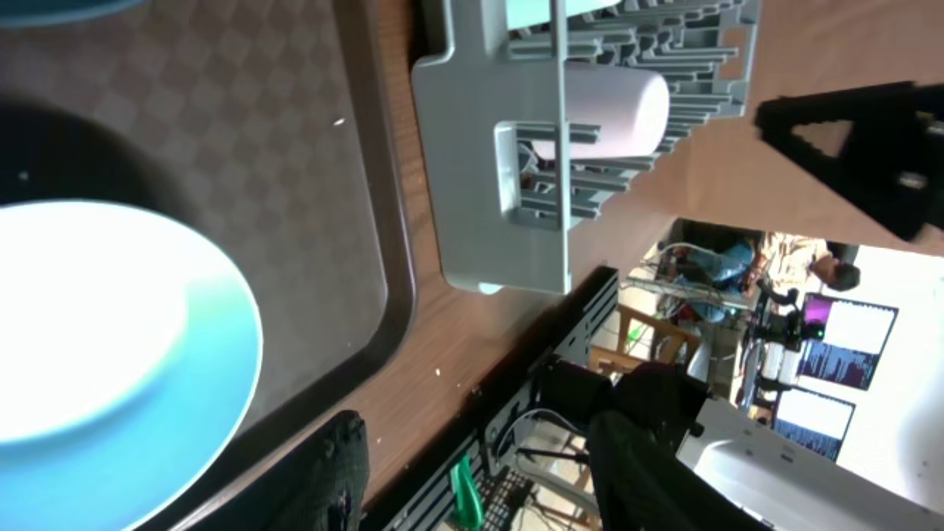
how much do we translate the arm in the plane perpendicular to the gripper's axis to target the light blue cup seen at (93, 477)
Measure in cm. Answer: 14.5 centimetres left, 7.9 centimetres down
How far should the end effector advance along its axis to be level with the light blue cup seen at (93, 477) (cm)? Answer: 5.6 centimetres
